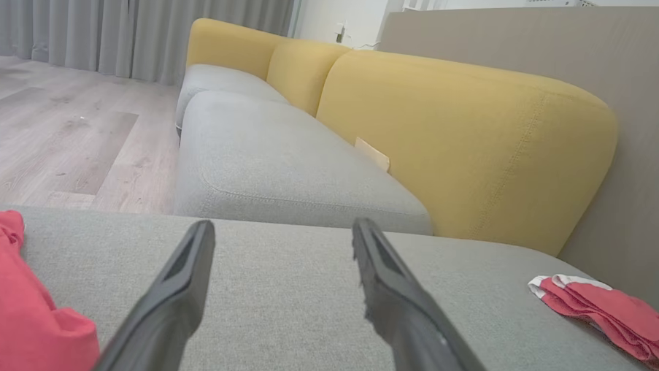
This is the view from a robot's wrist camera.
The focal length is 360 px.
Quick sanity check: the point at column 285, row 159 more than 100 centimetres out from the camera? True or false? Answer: false
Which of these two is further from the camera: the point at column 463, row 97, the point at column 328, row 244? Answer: the point at column 463, row 97
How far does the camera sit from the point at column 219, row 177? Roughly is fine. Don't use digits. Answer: sixty-nine centimetres
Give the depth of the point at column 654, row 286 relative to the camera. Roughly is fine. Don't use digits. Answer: seventy-nine centimetres
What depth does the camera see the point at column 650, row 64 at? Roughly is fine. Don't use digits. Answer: eighty-four centimetres
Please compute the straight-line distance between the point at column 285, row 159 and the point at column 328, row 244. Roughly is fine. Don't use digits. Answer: thirty-nine centimetres
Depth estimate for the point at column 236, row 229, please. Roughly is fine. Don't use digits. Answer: forty-five centimetres
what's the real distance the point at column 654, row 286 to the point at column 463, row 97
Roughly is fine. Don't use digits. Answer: fifty-six centimetres
